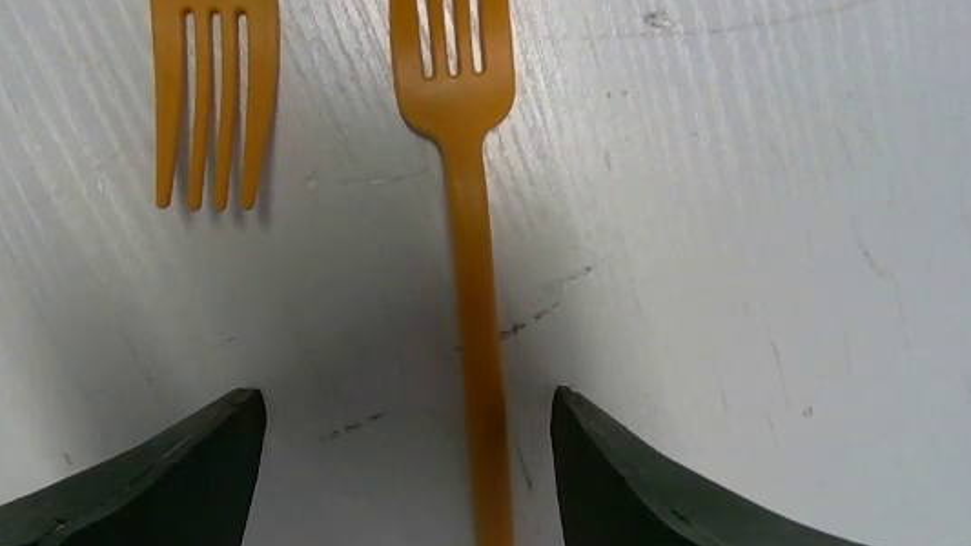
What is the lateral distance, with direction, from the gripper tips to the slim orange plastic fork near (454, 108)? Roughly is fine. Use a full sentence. For the fingers to line up with the slim orange plastic fork near (454, 108), the hand should shift 1cm right.
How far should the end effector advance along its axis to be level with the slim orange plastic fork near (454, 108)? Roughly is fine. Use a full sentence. The approach depth from the fingertips to the slim orange plastic fork near (454, 108) is about 4cm.
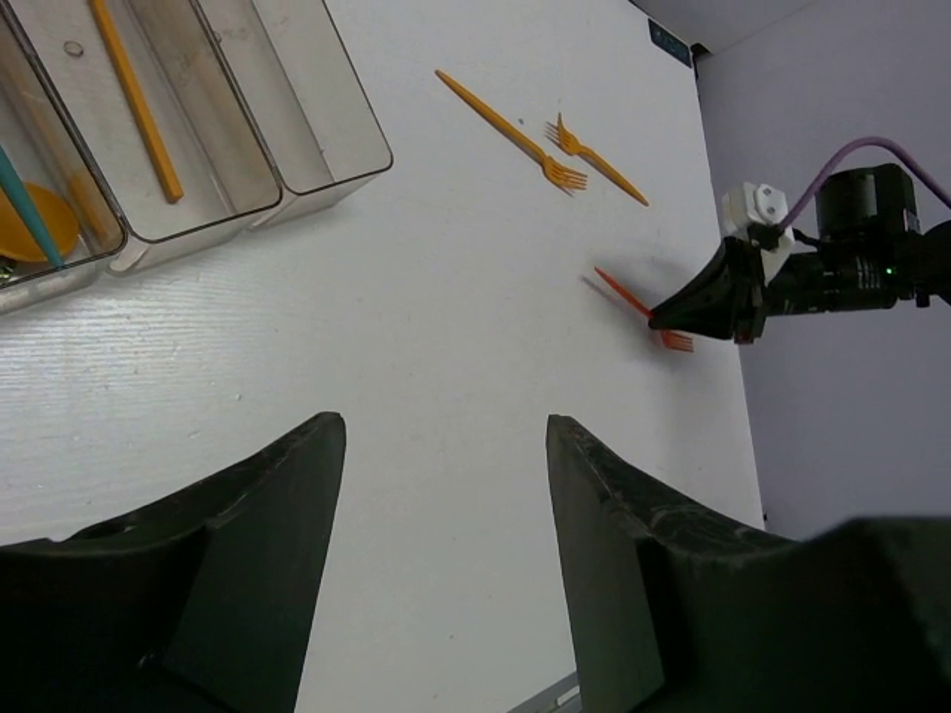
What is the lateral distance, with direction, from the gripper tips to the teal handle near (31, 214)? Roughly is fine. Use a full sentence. For the fingers to line up with the teal handle near (31, 214), the hand should shift 18cm left.
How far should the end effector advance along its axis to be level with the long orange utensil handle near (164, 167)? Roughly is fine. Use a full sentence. The approach depth from the fingertips to the long orange utensil handle near (164, 167) is about 20cm.
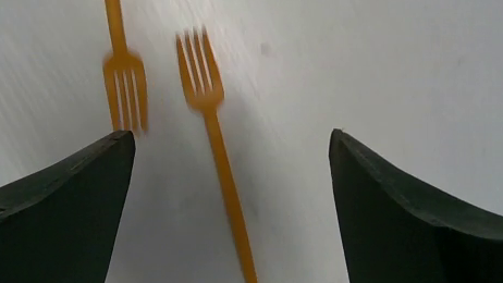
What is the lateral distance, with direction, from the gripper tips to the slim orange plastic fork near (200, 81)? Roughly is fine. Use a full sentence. For the fingers to line up with the slim orange plastic fork near (200, 81), the hand should shift 2cm left.
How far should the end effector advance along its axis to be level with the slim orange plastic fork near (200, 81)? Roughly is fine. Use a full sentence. The approach depth from the fingertips to the slim orange plastic fork near (200, 81) is about 8cm.
